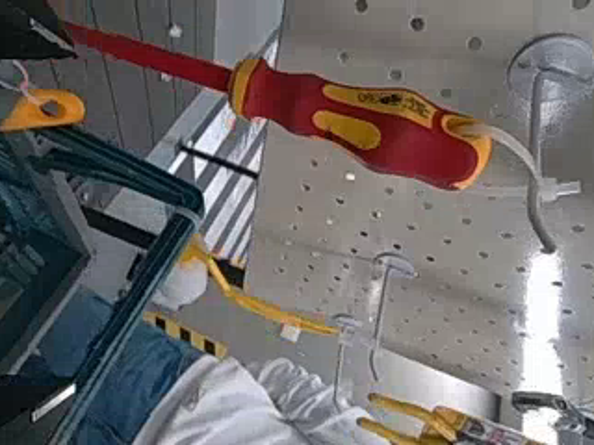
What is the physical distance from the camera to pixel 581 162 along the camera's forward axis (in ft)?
0.751

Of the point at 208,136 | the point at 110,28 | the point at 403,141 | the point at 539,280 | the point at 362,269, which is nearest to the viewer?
the point at 403,141

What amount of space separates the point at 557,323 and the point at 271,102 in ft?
1.077

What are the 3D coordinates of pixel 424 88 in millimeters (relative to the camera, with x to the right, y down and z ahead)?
(69, -74, 225)

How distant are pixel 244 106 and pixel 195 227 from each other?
0.281 feet

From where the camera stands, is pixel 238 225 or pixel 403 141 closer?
pixel 403 141

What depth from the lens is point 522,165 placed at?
242 millimetres

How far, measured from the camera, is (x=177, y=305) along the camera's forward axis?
1.136ft

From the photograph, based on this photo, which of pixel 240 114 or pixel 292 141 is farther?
pixel 292 141

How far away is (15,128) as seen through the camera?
20.7cm

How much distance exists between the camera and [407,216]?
0.307 m

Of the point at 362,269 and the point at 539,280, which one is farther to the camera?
the point at 362,269

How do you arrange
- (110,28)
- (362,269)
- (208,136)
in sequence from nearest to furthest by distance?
1. (362,269)
2. (110,28)
3. (208,136)

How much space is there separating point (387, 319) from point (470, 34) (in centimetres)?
31.9

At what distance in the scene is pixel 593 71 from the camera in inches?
7.51

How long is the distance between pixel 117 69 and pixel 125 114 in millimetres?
74

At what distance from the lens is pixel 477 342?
0.418 meters

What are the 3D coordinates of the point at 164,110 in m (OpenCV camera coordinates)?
(-0.240, -0.202, 0.714)

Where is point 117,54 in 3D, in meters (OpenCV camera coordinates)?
(-0.076, -0.071, 0.166)

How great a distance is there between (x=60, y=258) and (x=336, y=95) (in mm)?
301

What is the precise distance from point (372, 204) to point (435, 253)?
0.227 ft

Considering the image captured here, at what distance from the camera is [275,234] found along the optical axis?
15.29 inches

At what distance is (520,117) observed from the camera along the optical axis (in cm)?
22.0
